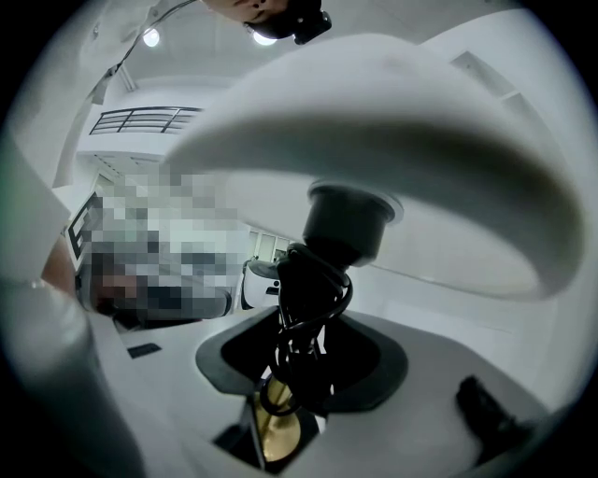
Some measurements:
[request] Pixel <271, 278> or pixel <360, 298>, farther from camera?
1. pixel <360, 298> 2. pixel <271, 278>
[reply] 2
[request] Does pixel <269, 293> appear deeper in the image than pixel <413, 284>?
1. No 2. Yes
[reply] 2
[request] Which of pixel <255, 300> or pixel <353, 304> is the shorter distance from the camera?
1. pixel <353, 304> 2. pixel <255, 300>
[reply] 1
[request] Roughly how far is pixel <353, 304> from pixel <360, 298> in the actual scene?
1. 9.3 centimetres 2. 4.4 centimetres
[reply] 2
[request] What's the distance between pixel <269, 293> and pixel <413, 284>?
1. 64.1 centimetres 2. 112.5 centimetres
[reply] 2
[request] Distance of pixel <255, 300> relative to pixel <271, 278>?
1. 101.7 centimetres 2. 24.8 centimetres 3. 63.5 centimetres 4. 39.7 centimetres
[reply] 2
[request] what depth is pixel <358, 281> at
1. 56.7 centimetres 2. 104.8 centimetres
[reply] 1
